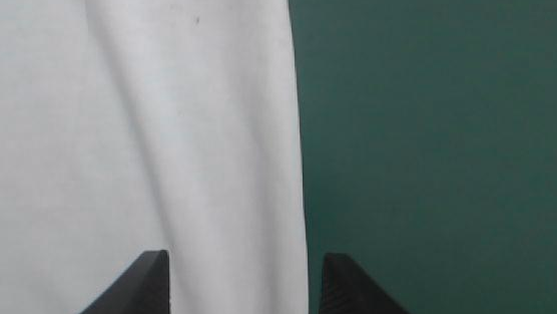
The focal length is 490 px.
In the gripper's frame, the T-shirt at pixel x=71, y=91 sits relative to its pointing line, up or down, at 0.8 cm up.
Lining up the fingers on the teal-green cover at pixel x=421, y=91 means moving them 9.9 cm to the right and 1.0 cm up.
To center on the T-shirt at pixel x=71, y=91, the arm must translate left.
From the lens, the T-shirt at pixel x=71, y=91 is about 28.3 cm away.
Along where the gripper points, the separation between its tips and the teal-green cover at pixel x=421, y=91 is 16.8 cm.
